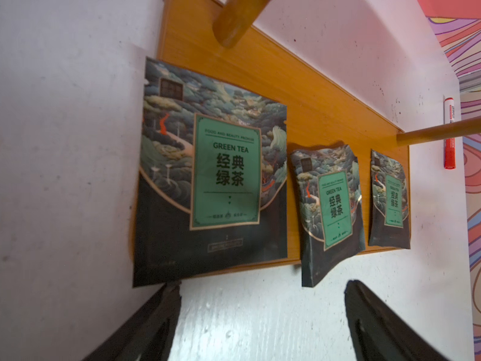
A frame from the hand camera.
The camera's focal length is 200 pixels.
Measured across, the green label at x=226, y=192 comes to 37 mm.
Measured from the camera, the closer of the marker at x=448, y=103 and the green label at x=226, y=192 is the green label.
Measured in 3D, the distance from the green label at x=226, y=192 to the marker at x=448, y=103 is 544 mm.
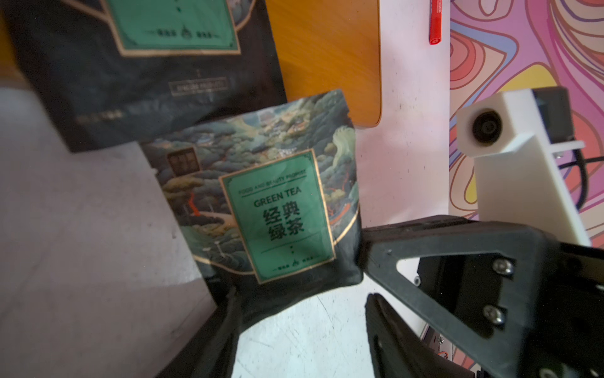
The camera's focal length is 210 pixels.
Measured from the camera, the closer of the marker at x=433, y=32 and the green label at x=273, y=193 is the green label.
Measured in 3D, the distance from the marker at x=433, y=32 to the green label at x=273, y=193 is 401 mm.
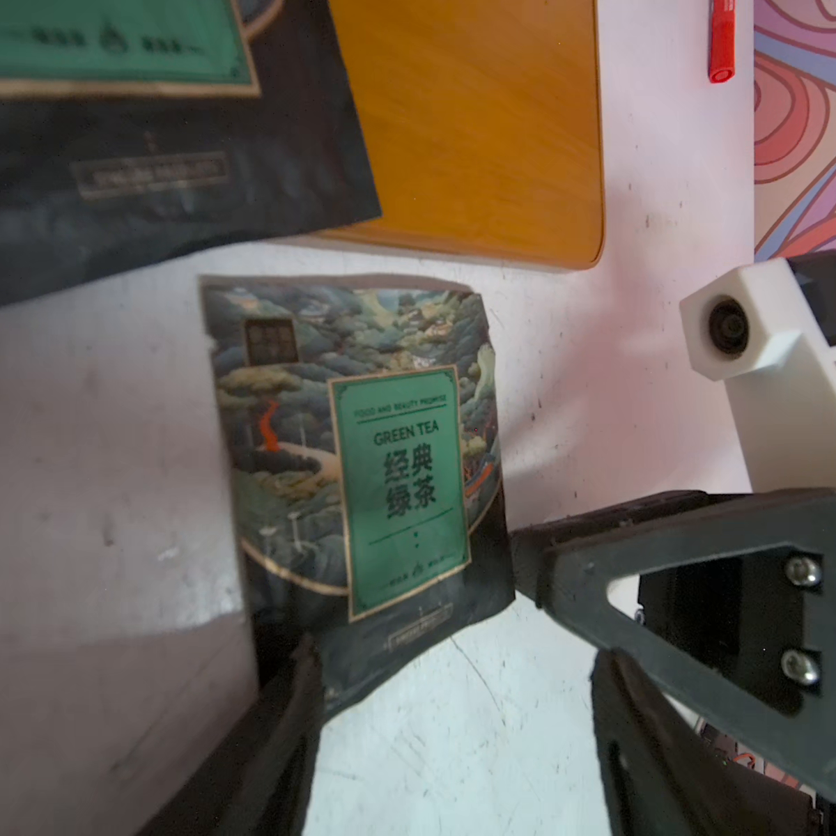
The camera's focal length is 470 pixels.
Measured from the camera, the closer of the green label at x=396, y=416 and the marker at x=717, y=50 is the green label.
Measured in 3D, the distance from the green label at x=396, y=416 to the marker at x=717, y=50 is 377 mm.
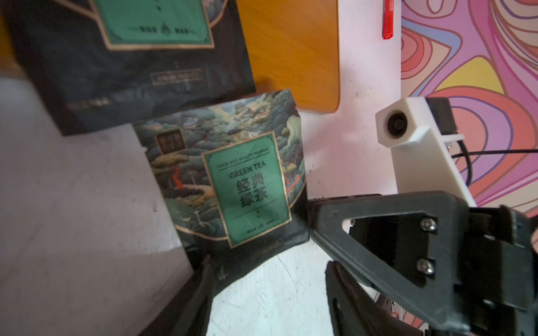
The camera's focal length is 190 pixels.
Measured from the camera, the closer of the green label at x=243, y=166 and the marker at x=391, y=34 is the green label.
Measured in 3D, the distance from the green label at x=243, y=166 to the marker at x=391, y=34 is 396 mm.
